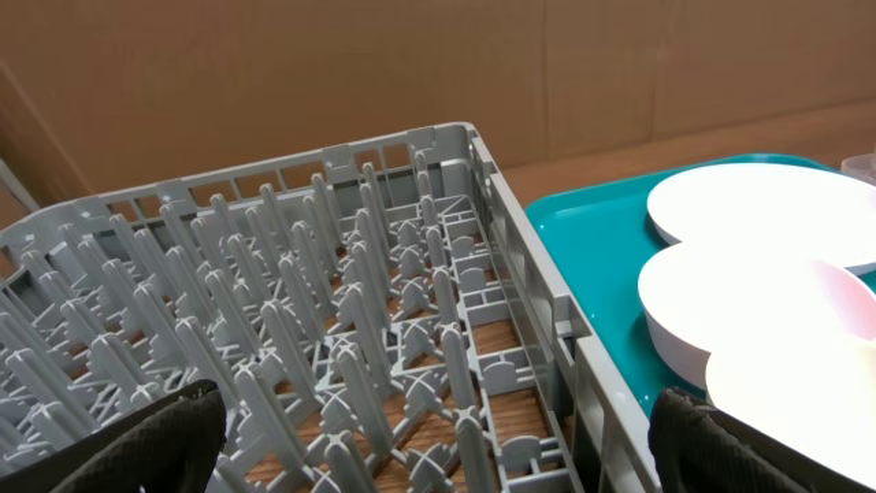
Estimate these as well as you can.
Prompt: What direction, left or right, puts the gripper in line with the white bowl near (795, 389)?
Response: Right.

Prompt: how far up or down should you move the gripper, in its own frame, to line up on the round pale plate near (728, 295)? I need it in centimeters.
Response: Down 8.8 cm.

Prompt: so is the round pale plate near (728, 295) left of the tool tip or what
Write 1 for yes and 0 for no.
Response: 0

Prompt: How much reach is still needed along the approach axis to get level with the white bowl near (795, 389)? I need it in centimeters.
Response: About 5.6 cm.

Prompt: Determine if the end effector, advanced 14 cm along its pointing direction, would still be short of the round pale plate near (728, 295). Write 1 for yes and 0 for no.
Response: 1

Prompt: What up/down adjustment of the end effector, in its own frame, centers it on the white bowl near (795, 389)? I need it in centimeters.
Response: Down 4.9 cm.

